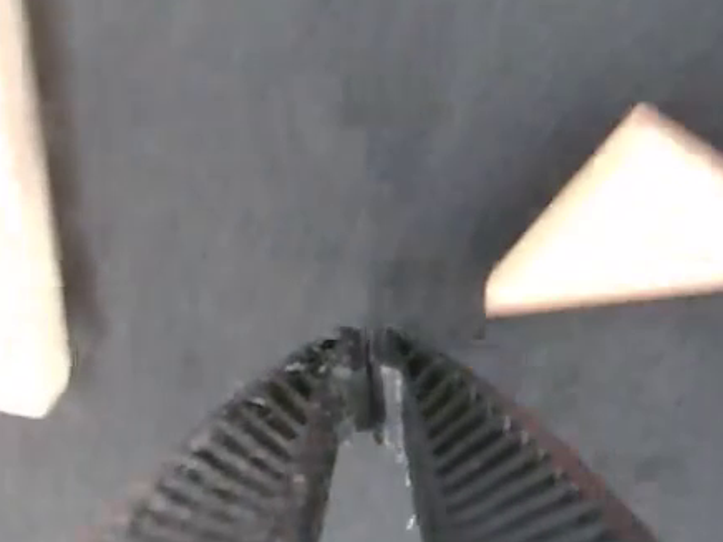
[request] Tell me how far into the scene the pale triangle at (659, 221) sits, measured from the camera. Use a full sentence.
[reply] The pale triangle at (659, 221) lies at roughly 10.6 cm from the camera.
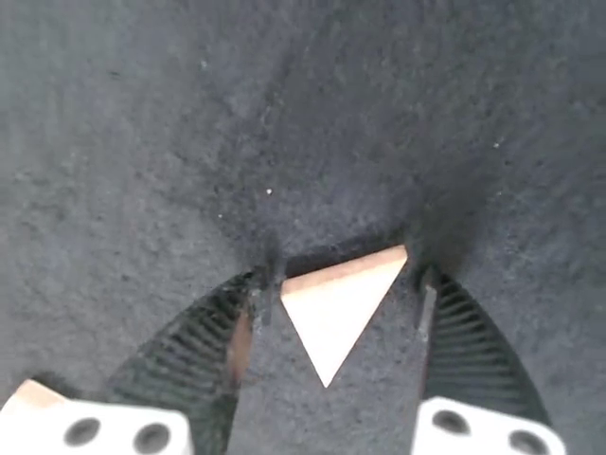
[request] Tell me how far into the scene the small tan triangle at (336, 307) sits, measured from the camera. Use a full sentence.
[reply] The small tan triangle at (336, 307) lies at roughly 11.2 cm from the camera.
